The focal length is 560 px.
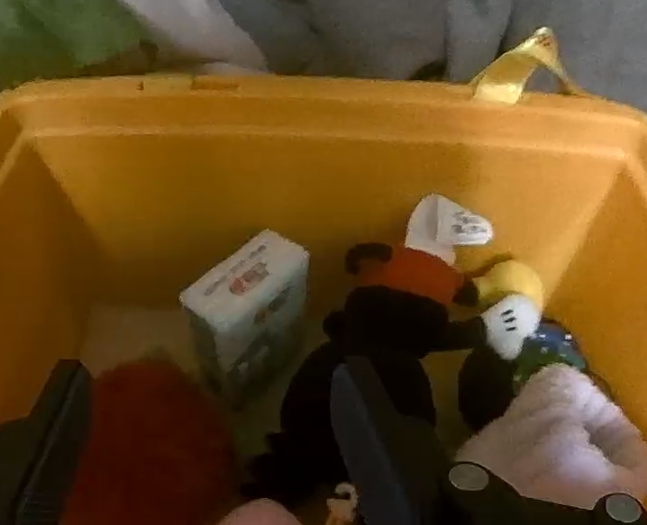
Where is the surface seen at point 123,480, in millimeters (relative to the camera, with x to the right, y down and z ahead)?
(-71, 84, 189)

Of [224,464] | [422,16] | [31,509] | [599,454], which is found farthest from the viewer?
[422,16]

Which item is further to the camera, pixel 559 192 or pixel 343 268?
pixel 343 268

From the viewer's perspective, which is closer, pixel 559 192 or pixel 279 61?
pixel 559 192

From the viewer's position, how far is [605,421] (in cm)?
18.5

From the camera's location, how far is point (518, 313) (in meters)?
0.22

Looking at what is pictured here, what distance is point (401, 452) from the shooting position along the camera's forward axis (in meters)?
0.09

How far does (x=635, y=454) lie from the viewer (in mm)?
173

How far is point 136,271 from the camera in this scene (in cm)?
26.5

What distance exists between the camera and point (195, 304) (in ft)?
0.69

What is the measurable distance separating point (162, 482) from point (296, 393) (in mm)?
63

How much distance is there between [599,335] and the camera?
235mm

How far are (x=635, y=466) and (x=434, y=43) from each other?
221 millimetres

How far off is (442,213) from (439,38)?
0.11m

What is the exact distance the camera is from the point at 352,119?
0.21 m

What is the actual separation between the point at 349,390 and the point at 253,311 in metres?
0.11

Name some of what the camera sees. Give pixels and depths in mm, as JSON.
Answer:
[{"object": "small carton", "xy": [249, 312], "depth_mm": 210}, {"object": "pale pink towel", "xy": [555, 439], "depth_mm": 159}, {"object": "black plush mouse", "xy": [384, 326], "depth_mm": 221}, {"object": "red fuzzy ball", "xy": [154, 439], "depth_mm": 196}]

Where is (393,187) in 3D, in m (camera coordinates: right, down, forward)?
(0.029, -0.030, 0.229)
